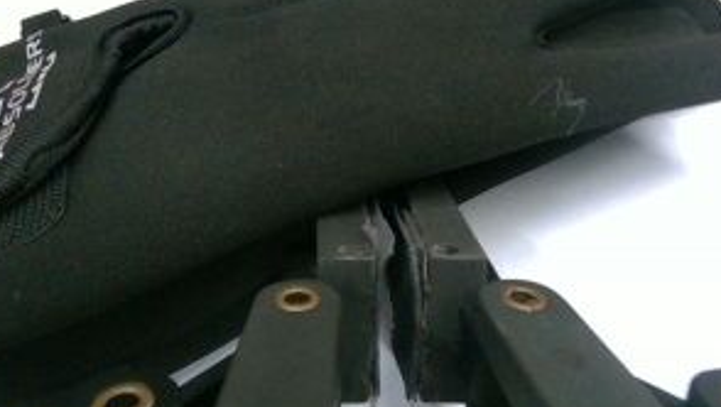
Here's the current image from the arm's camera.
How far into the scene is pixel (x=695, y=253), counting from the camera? Approximately 110 millimeters.
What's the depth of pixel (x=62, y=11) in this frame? Estimated at 170 millimeters.
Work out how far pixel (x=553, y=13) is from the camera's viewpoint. 99 millimeters from the camera.
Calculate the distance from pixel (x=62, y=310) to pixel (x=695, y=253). I get 117 millimeters.
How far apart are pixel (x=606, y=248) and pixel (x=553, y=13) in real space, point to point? Straight line: 49 millimeters.
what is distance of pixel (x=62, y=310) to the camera About 82 millimeters.
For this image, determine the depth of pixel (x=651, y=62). About 94 millimeters.
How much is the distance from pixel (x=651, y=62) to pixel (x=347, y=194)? roughly 58 millimeters
